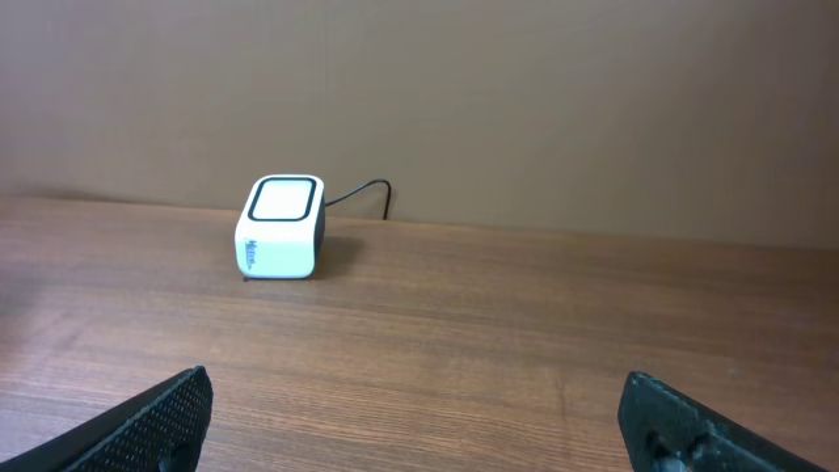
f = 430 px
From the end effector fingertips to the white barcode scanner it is 16.4 inches.
